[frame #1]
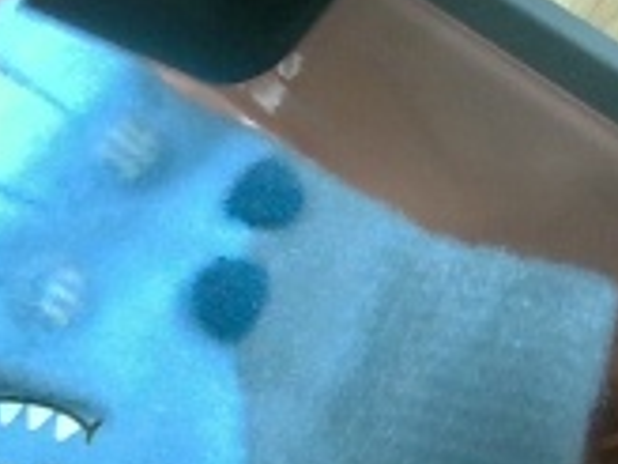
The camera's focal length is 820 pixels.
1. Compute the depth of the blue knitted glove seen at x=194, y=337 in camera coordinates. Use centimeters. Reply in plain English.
13.1 centimeters.
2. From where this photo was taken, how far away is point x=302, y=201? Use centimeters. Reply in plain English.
About 14.2 centimeters.
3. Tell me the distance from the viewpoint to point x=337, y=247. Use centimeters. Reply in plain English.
13.9 centimeters from the camera.
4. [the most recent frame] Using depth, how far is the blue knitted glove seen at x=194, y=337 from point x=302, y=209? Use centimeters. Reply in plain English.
They're about 2.9 centimeters apart.
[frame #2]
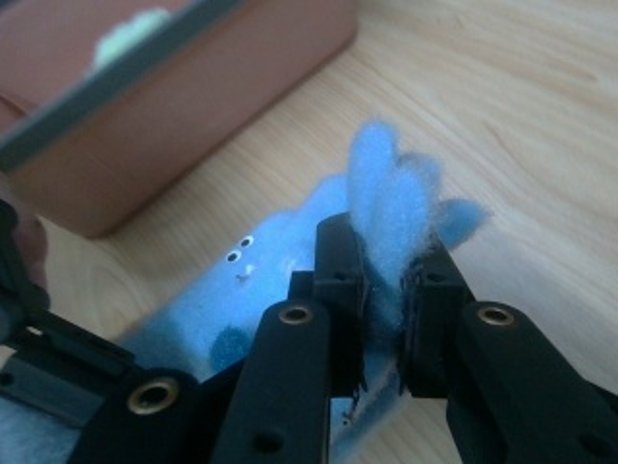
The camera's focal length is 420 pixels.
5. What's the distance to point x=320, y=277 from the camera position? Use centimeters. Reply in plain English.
Depth: 7.8 centimeters.
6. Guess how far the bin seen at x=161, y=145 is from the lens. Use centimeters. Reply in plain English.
About 25.8 centimeters.
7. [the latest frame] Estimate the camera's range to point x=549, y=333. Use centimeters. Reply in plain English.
Estimated at 16.7 centimeters.
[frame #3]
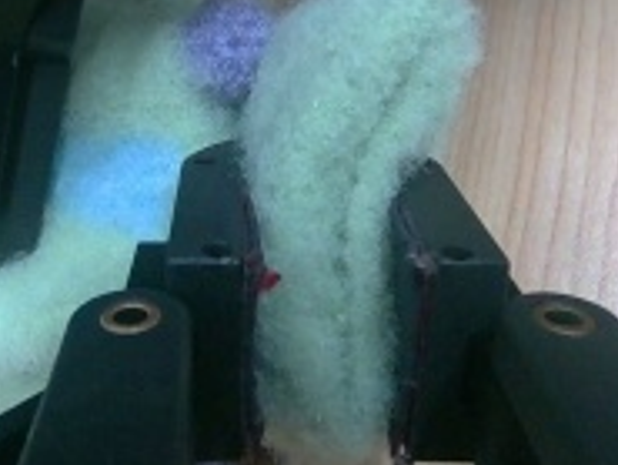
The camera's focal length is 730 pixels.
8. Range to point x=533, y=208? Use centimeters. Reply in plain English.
Estimated at 13.6 centimeters.
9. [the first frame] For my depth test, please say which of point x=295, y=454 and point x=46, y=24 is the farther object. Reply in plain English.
That's point x=46, y=24.
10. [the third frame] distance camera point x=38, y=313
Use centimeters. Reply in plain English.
Point x=38, y=313 sits about 9.5 centimeters away.
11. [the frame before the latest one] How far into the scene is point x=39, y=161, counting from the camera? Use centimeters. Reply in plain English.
I'd say 21.8 centimeters.
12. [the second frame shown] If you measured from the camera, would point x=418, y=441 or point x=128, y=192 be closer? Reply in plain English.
Point x=418, y=441 is in front.
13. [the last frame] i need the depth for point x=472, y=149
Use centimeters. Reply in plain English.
Roughly 14.3 centimeters.
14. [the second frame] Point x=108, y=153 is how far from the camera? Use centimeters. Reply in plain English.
Close to 24.0 centimeters.
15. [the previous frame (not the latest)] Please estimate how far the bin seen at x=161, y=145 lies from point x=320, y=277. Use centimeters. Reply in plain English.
roughly 21.0 centimeters
